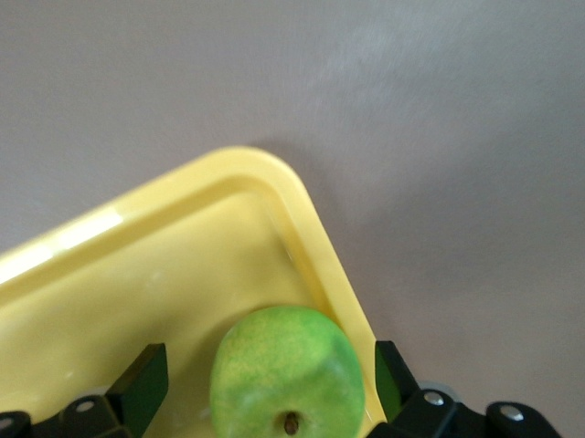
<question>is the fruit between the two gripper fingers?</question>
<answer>yes, it is</answer>
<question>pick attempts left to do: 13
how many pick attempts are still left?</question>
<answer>there are 13 pick attempts left.</answer>
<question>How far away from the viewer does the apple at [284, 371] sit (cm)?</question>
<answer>15.8</answer>
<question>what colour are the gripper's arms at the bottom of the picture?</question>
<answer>they're mostly black.</answer>
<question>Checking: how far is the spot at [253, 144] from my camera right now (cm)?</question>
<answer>20.4</answer>
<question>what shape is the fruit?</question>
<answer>roundish, like a ball</answer>
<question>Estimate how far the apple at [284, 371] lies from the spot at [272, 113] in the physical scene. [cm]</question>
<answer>13.7</answer>
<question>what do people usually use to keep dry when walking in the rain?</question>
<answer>an umbrella or a raincoat</answer>
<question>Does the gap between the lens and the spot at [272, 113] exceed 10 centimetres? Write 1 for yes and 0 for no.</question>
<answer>1</answer>
